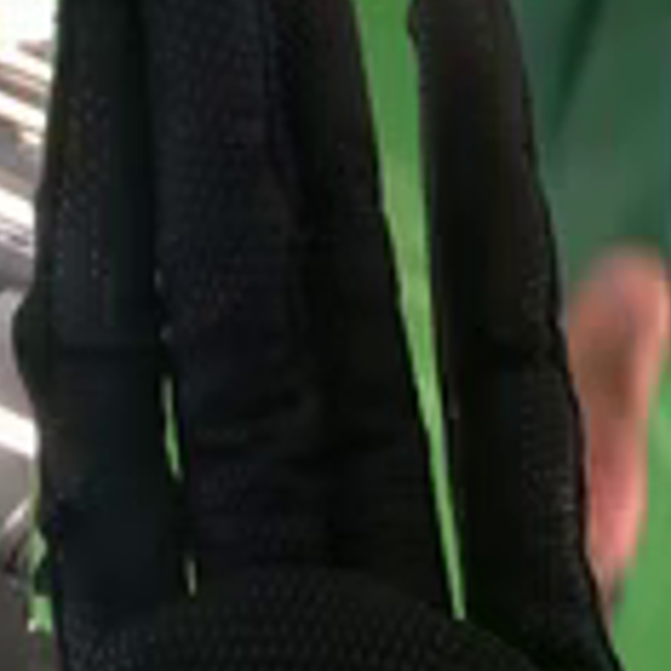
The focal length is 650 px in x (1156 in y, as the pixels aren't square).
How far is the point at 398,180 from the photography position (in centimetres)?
110.1

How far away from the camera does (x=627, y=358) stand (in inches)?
30.50

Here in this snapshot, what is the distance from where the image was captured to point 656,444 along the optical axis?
1113 mm

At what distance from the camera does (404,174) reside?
3.610ft

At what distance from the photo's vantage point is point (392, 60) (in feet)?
3.653

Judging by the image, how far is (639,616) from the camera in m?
1.160
